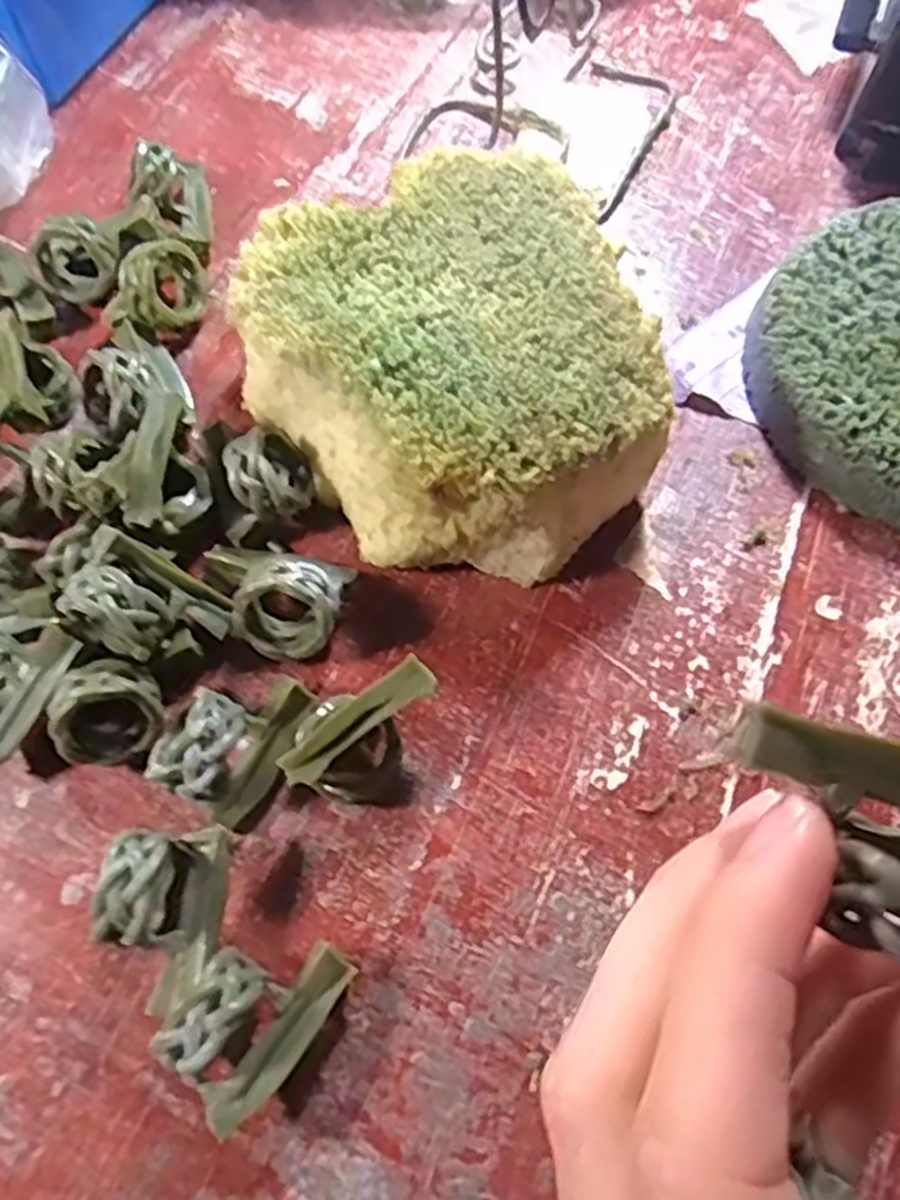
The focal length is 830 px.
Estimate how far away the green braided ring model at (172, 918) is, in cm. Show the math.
Edge pixels: (162, 831), (162, 1020)
Physical size ~ 4.1 cm
Size in the image = 1020 - 831 = 189 px
Depth = focal length * physical size / size in the image = 830 * 4.1 / 189 = 18.0 cm
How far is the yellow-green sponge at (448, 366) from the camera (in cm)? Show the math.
Edge pixels: (241, 391), (672, 391)
Physical size ~ 11.6 cm
Size in the image = 672 - 241 = 431 px
Depth = focal length * physical size / size in the image = 830 * 11.6 / 431 = 22.3 cm
